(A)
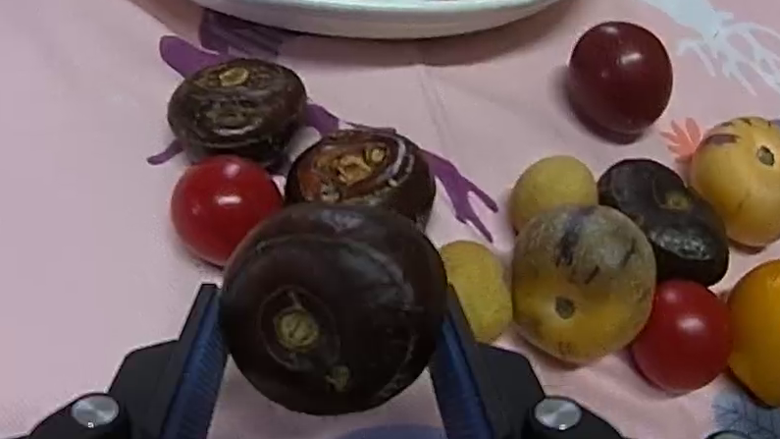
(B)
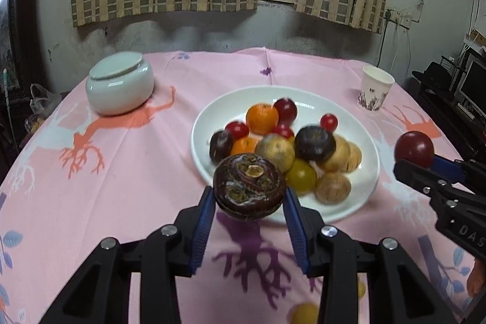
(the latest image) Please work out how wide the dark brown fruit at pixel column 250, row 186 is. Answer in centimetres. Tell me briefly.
About 3.9 cm.

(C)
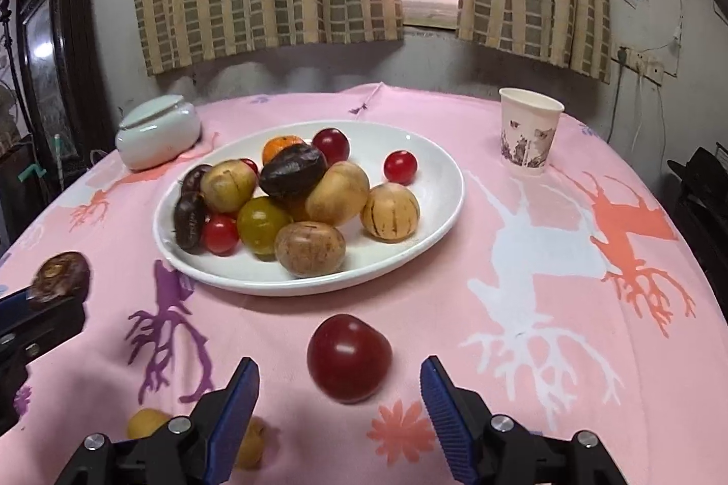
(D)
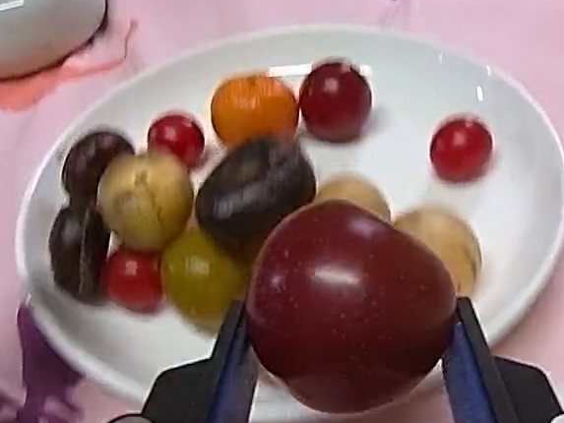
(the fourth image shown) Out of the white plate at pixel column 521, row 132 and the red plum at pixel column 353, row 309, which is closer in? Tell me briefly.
The red plum sits closer.

